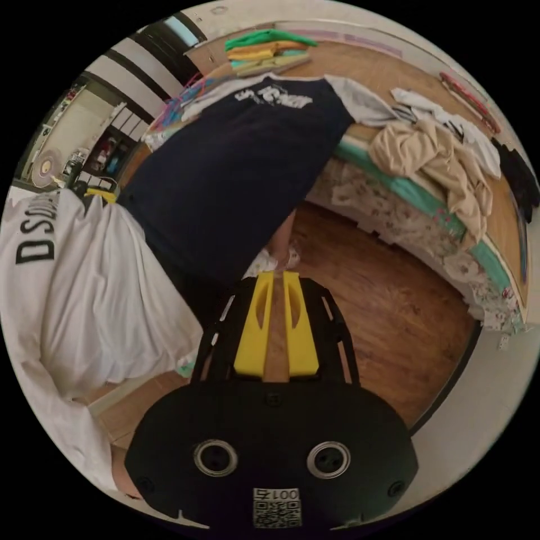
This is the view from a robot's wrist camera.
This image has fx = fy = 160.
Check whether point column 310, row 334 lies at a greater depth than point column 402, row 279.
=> nope
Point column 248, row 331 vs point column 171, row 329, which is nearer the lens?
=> point column 248, row 331
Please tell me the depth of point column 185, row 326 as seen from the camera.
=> 21.4 cm
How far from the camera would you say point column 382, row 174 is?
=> 24.8 cm
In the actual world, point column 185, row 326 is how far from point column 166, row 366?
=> 9.3 cm
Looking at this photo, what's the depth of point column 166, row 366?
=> 20.7 cm
